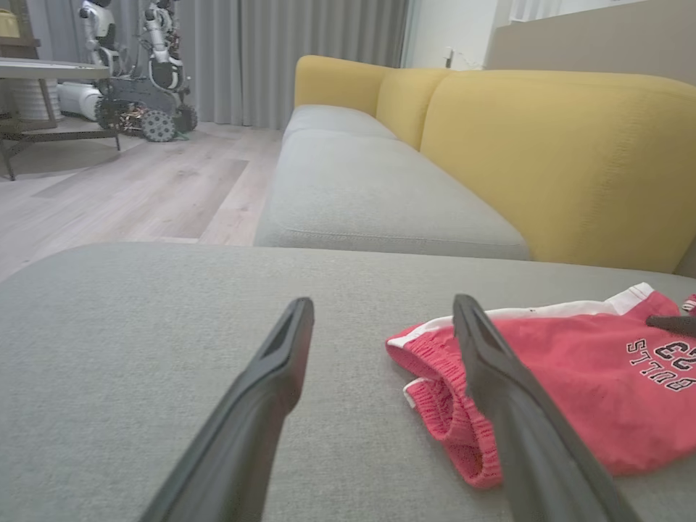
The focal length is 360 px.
The Euclidean distance from the yellow backrest @ column 569, row 146 to pixel column 254, row 160 measures 208.8 cm.
Between pixel column 293, row 129 and the yellow backrest @ column 569, row 146, the lens is nearest to the yellow backrest @ column 569, row 146.
In terms of distance to the camera, between pixel column 88, row 394 and pixel column 441, row 185 the larger belongs to pixel column 441, row 185.
Pixel column 241, row 63 has a depth from the camera of 332.2 cm.
Relative to pixel column 24, row 425, pixel column 409, row 259 is further back by 25.7 cm.
Relative to the camera, pixel column 254, row 160 sits at a depth of 243.4 cm.
The distance separating pixel column 293, row 129 and pixel column 88, row 394 is roughly 161.8 cm.
